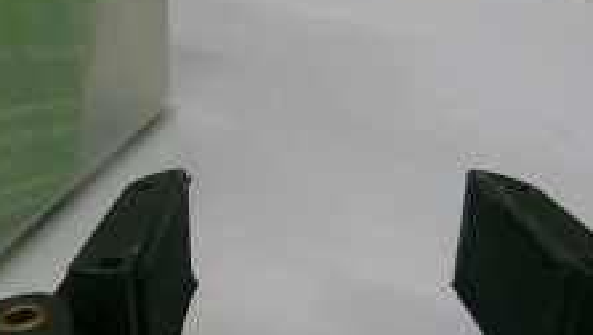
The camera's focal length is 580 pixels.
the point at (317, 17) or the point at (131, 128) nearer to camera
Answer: the point at (131, 128)
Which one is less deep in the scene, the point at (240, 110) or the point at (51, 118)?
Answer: the point at (51, 118)
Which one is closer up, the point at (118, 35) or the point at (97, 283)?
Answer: the point at (97, 283)
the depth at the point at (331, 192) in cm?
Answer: 19.6 centimeters
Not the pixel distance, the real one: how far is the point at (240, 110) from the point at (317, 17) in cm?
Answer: 9.9 centimeters
